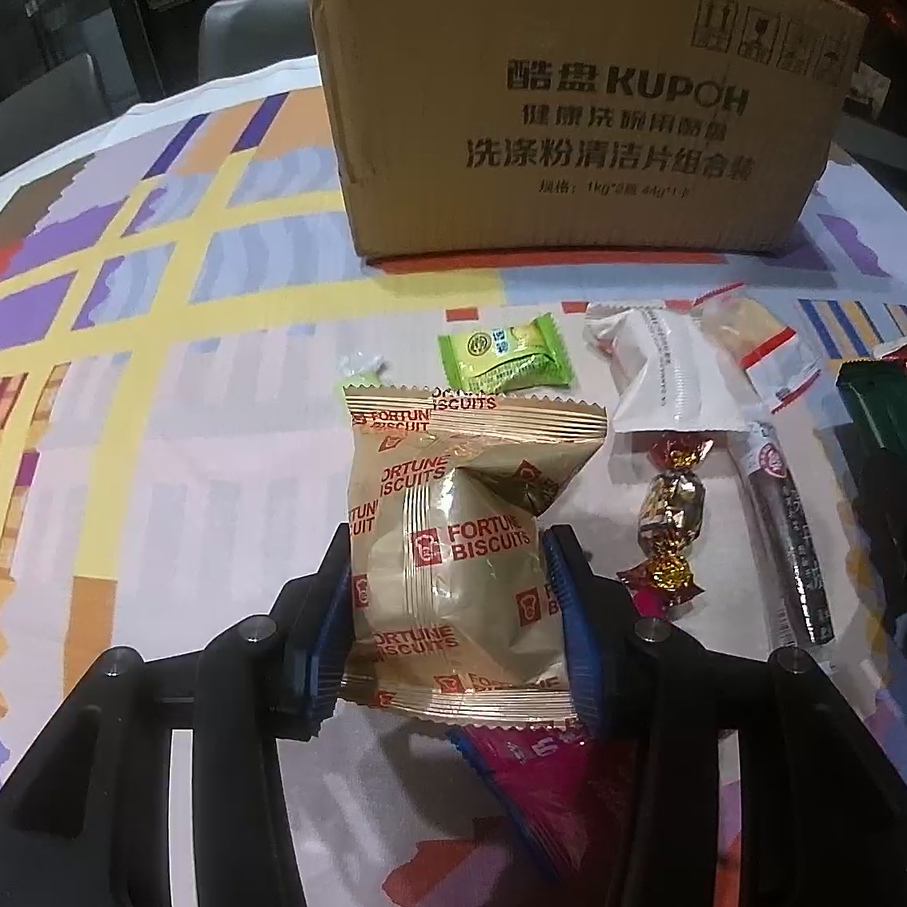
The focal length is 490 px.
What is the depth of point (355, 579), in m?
0.095
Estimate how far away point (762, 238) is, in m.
0.213
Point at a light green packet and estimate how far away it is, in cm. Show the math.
Location: (528, 354)
Edges: (446, 373), (565, 347)
Apparent span = √((565 − 446)² + (373 − 347)²) = 122 px
True span ≈ 4.5 cm
Distance = focal length × true span ÷ apparent span = 490 × 4.5 ÷ 122 = 18.1 cm
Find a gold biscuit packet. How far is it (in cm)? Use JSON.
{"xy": [457, 621], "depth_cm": 8.5}
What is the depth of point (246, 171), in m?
0.296
